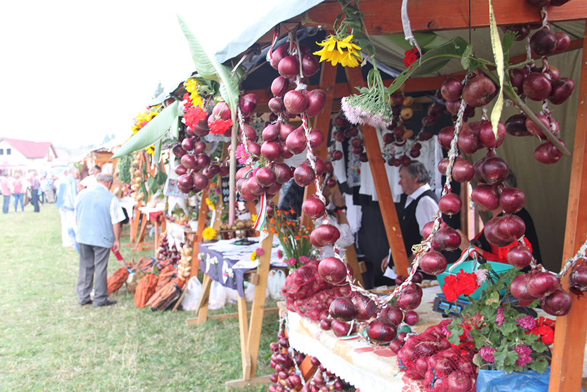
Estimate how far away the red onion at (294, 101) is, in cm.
123.4
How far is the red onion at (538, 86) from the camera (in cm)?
115.6
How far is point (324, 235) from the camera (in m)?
1.225
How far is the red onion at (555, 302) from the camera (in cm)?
111.1
